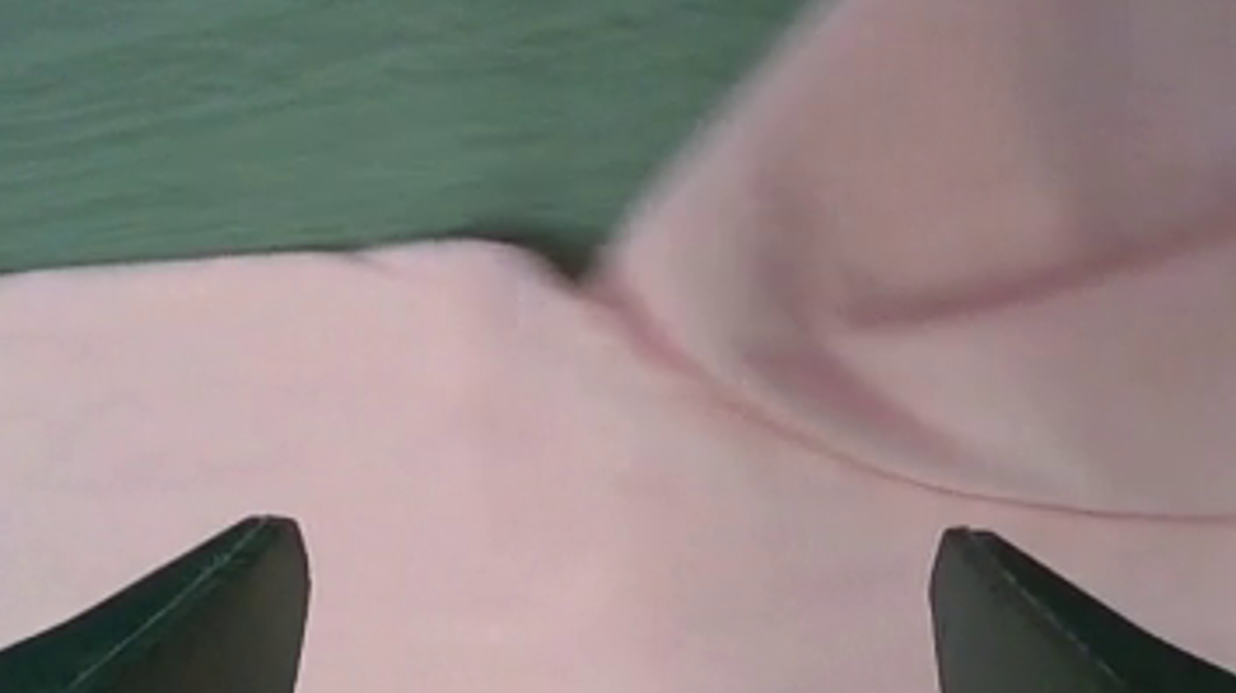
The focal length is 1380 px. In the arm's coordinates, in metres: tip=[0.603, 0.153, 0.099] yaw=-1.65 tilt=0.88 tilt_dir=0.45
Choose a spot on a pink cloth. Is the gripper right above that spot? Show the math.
Pink cloth: at (1234, 225)
Spot straight below the gripper: (878, 439)
Gap right in the picture: about 0.049 m
Gap up in the picture: about 0.034 m
Picture right, in the arm's axes = (cos(yaw), sin(yaw)) = (cos(-1.65), sin(-1.65)) = (-0.079, -0.997)
Picture up, in the arm's axes = (-sin(yaw), cos(yaw)) = (0.997, -0.079)
Move = gap right * picture right + gap up * picture up = 0.049 * (-0.079, -0.997) + 0.034 * (0.997, -0.079) = (0.030, -0.052) m
Goal = tip + move = (0.603, 0.153) + (0.030, -0.052) = (0.633, 0.101) m
Distance to move = sqrt(0.030^2 + (-0.052)^2) = 0.060 m
Lined up (within 0.02 m)? 0.060 >= 0.02, so no
